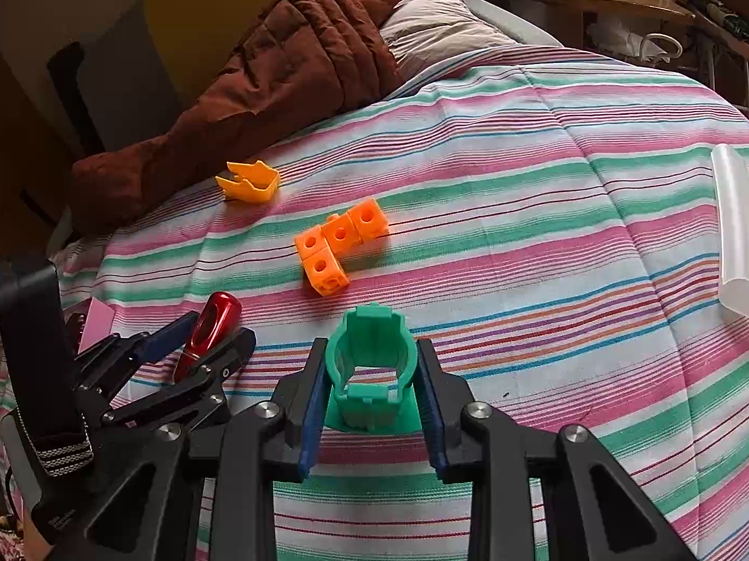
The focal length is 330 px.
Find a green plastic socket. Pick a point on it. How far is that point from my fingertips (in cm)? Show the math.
Where the fingertips would meet: pixel (374, 350), depth: about 12.9 cm
Green plastic socket: pixel (365, 408), depth: about 9.4 cm
Ahead = object depth - fingertip depth = 9.4 - 12.9 = -3.5 cm
Right of the fingertips: about -0.3 cm
Down from the fingertips: about 1.0 cm
Distance = sqrt(ahead^2 + right^2 + down^2) = sqrt((-3.5)^2 + (-0.3)^2 + 1.0^2) = 3.7 cm
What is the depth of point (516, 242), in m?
0.187
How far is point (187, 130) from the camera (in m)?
0.297
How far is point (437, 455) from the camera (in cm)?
6.6
